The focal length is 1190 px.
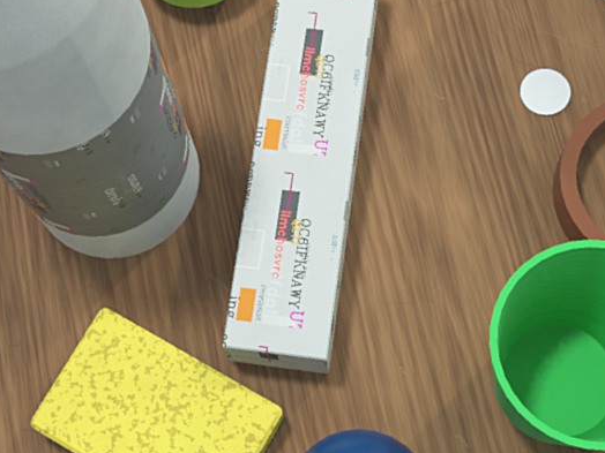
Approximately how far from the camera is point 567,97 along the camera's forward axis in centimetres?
61.9

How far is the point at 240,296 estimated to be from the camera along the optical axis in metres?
0.558

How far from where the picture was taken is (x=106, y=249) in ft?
1.940

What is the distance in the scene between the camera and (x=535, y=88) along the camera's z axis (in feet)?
2.038

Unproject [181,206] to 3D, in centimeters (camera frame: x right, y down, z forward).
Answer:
(-6.0, -1.0, 59.5)

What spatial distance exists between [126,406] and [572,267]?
0.215 metres

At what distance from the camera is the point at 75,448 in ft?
1.822

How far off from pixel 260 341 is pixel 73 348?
0.344 ft

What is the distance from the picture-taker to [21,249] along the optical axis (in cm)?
61.0

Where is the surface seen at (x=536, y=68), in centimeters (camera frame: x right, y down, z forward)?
(12.3, -8.3, 62.6)

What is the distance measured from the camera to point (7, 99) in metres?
0.406

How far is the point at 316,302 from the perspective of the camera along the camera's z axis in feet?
1.822

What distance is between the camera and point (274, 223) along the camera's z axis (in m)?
0.567

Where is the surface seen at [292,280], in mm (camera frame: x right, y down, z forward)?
(-5, 25, 559)

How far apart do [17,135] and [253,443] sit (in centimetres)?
19.5
